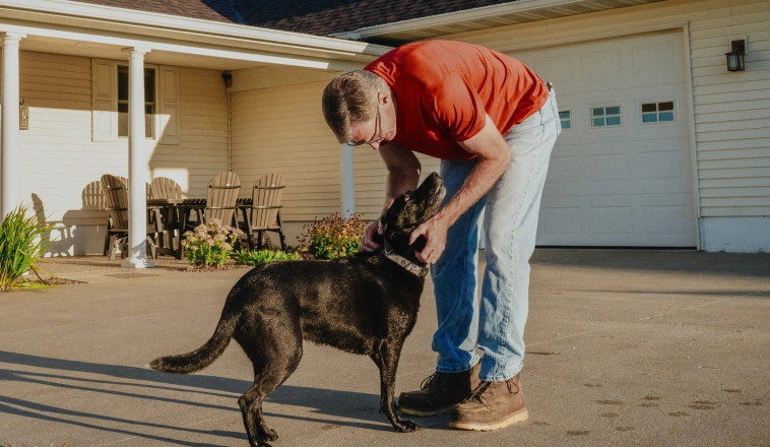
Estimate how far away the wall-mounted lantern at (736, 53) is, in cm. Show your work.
Endpoints: (735, 39), (736, 71)
Actual size: about 39.0 cm
Size in pixels = sqrt((736 - 735)^2 + (71 - 39)^2) = 32 px
Focal length: about 870 px
Depth = focal length * actual size / size in pixels = 870 * 39.0 / 32 = 1060.3 cm
